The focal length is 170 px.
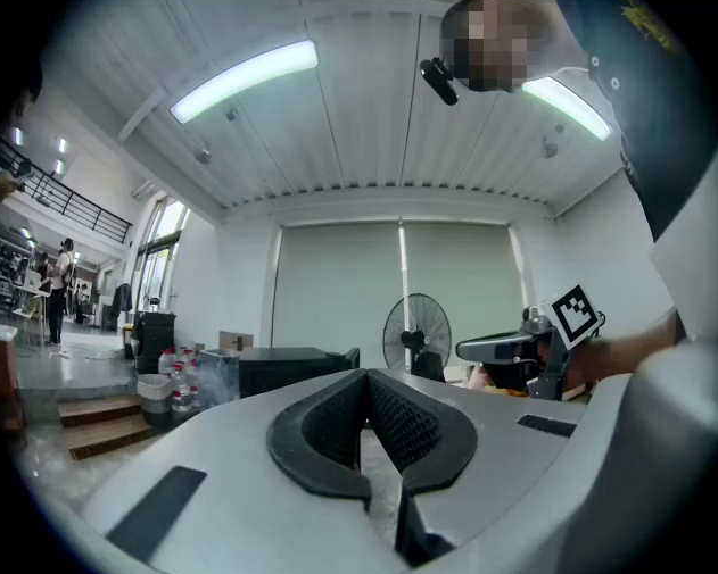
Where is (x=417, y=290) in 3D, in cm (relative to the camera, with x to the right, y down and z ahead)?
(72.4, 4.4, 208.1)

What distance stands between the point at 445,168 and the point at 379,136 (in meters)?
0.907

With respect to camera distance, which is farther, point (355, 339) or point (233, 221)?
point (233, 221)

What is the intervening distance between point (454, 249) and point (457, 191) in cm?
81.5

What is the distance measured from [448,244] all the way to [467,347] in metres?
2.316

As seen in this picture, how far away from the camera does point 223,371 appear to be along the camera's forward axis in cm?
133.3

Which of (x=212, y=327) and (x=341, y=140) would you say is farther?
(x=212, y=327)

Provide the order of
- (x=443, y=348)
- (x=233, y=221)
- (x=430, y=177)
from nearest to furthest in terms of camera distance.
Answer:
1. (x=443, y=348)
2. (x=430, y=177)
3. (x=233, y=221)

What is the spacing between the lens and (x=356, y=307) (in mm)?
2107

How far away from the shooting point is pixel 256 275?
6.876 feet

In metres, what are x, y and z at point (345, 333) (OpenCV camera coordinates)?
(-0.167, 0.571, 2.058)

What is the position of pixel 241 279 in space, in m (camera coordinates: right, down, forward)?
(-1.613, -0.106, 2.111)

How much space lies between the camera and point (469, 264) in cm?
208.2

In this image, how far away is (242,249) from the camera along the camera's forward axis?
2.209m

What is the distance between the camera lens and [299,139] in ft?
4.452

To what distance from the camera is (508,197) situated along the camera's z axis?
1900 millimetres

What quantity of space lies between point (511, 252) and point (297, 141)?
10.319 ft

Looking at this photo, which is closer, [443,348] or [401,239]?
[443,348]

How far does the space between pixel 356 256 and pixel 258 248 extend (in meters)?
1.376

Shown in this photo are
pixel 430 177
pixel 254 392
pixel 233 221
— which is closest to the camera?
pixel 254 392

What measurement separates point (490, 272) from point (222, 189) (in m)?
3.969

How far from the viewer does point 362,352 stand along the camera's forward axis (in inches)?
78.59

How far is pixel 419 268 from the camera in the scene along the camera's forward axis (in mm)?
2132
